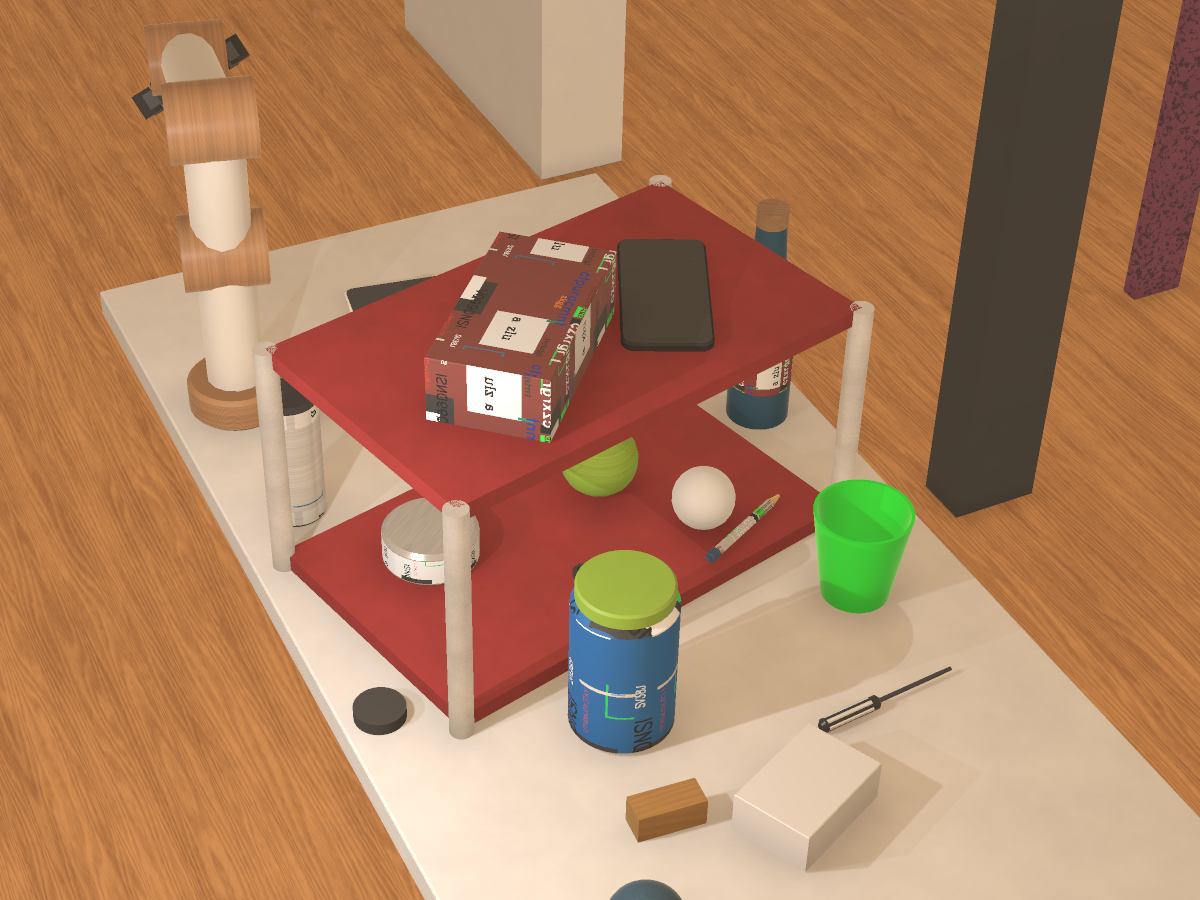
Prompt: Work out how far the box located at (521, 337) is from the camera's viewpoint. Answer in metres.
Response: Around 1.68 m.

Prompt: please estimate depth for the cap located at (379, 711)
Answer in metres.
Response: It's roughly 1.76 m from the lens.

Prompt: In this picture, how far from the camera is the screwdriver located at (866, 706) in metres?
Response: The camera is 1.77 m from the screwdriver located at (866, 706).

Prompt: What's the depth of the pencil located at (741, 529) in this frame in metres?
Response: About 1.93 m from the camera.

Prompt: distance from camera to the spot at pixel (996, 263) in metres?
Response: Approximately 3.07 m.

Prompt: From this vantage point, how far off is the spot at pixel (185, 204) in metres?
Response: 4.03 m, roughly.

